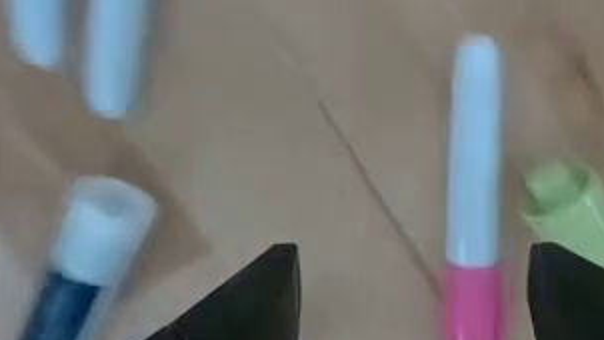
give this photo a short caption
markers scattered on a wooden surface
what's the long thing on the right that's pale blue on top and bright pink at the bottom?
it looks like a marker pen.
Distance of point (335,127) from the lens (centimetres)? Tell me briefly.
Roughly 14.7 cm from the viewpoint.
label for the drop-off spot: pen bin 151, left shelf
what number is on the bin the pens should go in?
bin 151
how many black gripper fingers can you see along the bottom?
two
